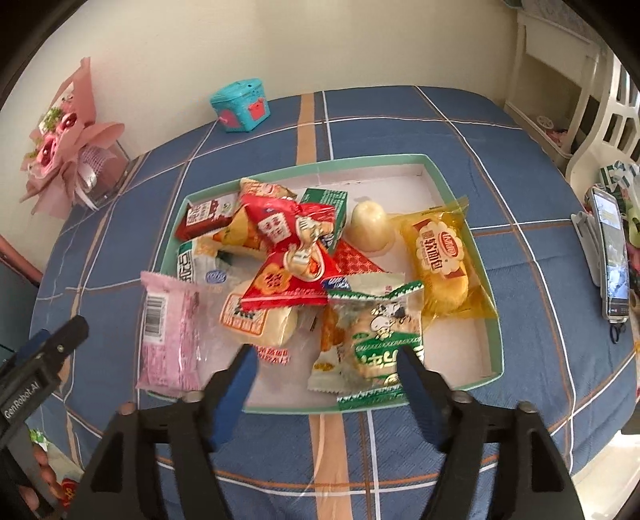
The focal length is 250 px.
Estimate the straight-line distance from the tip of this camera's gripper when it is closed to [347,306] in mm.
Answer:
36

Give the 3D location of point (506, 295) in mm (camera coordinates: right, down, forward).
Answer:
(164, 13, 177)

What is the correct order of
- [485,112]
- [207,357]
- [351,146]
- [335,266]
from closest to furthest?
[335,266] → [207,357] → [351,146] → [485,112]

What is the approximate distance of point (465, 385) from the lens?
0.471ft

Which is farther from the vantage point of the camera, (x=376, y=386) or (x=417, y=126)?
(x=417, y=126)

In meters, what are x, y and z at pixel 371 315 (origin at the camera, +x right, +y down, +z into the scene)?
(0.028, 0.020, 0.142)

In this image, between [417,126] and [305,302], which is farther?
[417,126]

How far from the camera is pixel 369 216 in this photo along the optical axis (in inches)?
7.39

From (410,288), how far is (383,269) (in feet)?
0.176

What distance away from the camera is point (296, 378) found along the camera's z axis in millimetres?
178

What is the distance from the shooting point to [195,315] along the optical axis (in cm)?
17.3

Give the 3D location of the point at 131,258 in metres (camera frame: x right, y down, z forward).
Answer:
(-0.278, -0.032, 0.271)

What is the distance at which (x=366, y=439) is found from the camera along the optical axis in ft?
0.492

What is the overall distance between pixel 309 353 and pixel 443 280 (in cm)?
11.1

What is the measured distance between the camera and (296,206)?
0.158 meters

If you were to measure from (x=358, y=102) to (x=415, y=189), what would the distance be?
0.800 feet

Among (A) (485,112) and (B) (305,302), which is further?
(A) (485,112)

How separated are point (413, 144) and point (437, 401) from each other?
0.314 metres

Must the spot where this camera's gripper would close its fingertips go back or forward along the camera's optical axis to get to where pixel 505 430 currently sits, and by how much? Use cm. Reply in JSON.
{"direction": "back", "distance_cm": 8.0}

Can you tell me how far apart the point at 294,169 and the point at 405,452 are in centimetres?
28.1

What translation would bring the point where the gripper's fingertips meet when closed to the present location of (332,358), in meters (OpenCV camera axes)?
(0.004, 0.016, 0.033)

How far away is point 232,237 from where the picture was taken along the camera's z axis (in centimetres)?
19.4

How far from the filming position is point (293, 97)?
39.7 centimetres

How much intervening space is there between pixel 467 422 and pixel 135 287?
0.345m

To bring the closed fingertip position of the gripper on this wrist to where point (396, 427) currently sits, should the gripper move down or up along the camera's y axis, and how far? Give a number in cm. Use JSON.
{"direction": "down", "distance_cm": 7.0}

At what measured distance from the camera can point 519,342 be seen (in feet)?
0.516

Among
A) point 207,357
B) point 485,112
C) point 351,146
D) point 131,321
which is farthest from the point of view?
point 485,112
